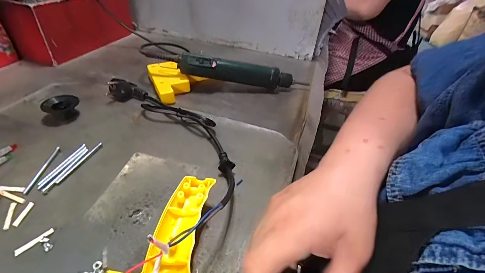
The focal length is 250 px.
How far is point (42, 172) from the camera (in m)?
0.30
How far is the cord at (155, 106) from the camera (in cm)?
36.3
